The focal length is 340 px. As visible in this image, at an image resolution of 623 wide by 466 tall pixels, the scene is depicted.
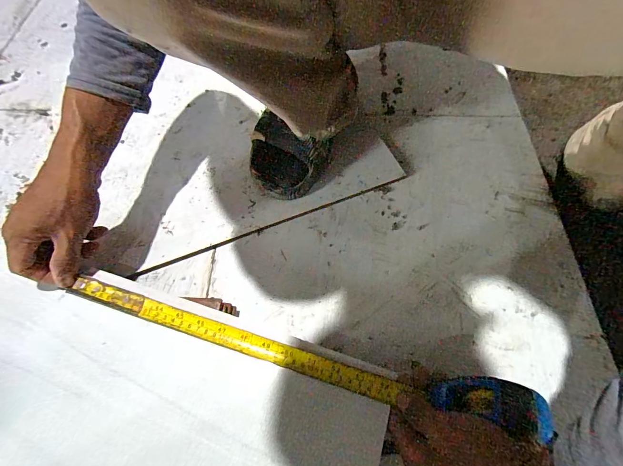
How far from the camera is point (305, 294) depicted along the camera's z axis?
45.1cm

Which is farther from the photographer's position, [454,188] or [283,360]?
[454,188]

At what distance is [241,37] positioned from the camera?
0.784 feet

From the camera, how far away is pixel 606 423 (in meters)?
0.205

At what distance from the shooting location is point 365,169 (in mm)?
538

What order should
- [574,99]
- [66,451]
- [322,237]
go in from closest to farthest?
[66,451], [322,237], [574,99]

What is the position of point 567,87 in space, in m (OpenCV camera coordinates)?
(0.562, -0.320, 0.749)

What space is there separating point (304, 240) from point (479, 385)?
27.4 cm

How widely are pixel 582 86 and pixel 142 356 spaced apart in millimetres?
979

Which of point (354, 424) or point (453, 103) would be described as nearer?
point (354, 424)

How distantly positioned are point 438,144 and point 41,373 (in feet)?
2.022

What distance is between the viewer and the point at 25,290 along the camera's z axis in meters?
0.404

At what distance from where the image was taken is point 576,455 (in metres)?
0.210

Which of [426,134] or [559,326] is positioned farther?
[426,134]

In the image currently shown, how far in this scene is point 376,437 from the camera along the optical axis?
32.1 centimetres

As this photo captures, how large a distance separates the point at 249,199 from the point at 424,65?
17.56 inches

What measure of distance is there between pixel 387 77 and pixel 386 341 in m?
0.500

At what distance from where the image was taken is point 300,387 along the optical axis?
1.124 feet

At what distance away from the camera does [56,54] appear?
71.5 centimetres

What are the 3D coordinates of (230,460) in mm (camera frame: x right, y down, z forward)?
(-75, 209, 313)

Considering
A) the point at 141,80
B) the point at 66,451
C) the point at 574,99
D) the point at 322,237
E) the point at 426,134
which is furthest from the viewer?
the point at 574,99

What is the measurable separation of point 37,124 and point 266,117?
1.418 feet

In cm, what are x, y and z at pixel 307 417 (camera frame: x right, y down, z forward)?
(-0.3, 18.0, 33.2)
